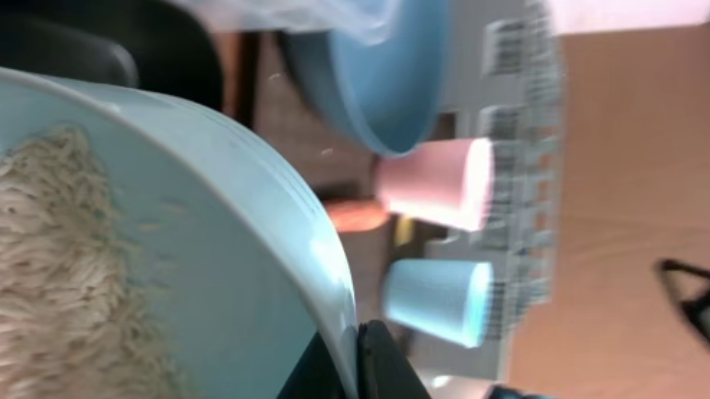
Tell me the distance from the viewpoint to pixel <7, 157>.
11.2 cm
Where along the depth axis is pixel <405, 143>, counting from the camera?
34.7 cm
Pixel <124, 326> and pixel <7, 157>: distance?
5.5 cm
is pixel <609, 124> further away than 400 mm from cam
Yep
